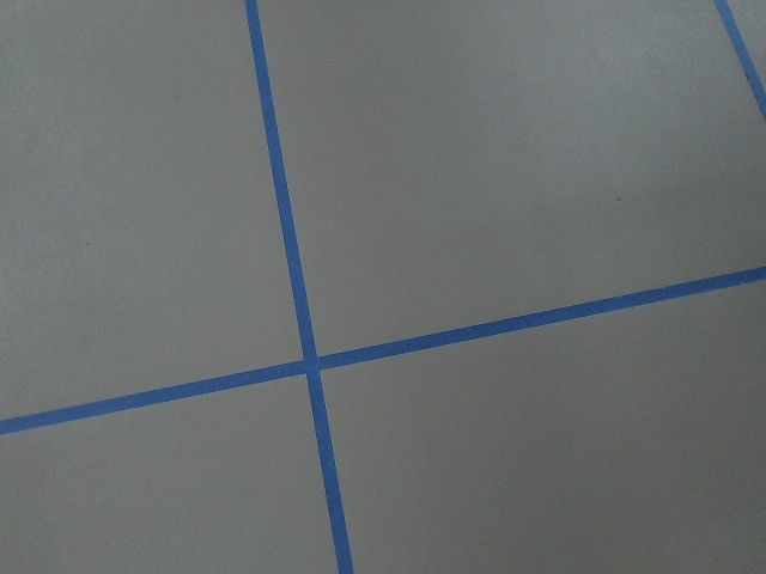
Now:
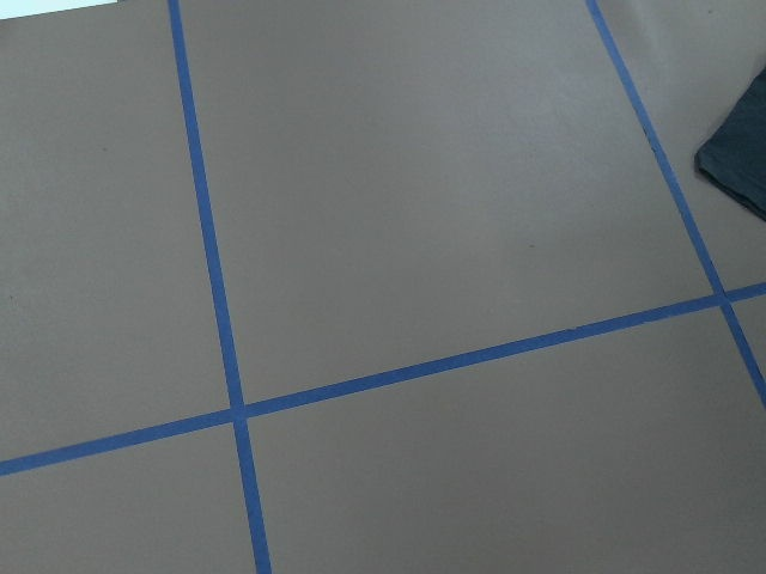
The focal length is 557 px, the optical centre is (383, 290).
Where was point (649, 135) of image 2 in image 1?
[752, 80]
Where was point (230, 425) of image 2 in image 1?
[303, 376]
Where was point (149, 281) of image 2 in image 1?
[221, 231]
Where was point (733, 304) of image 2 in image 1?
out of view
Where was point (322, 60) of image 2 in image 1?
[396, 0]
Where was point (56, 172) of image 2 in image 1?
[129, 119]
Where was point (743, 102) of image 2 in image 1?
out of view
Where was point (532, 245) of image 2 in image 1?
[619, 199]
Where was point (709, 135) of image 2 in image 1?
out of view
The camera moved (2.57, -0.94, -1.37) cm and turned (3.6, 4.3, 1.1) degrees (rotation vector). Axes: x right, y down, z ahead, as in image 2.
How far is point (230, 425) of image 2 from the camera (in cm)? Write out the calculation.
In image 1: (303, 376)
Lens distortion: small
With the camera's turn undone = (303, 376) rotated by (-3.6, -4.3, -1.1) degrees = (261, 416)
Disparity in x = 261 - 230 = 31 px
Pixels from centre = 261 - 383 = -122 px
Depth = (focal length × move right - pixels from centre × move ahead) / disparity = (557 × 2.57 - (-122) × (-1.37)) / 31 = (1431.49 - 167.14) / 31 = 1264.35 / 31 = 40.8 cm
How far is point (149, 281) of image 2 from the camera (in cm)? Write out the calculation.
In image 1: (221, 231)
Lens distortion: small
With the camera's turn undone = (221, 231) rotated by (-3.6, -4.3, -1.1) degrees = (175, 269)
Disparity in x = 175 - 149 = 26 px
Pixels from centre = 175 - 383 = -208 px
Depth = (focal length × move right - pixels from centre × move ahead) / disparity = (557 × 2.57 - (-208) × (-1.37)) / 26 = (1431.49 - 284.96) / 26 = 1146.53 / 26 = 44.1 cm
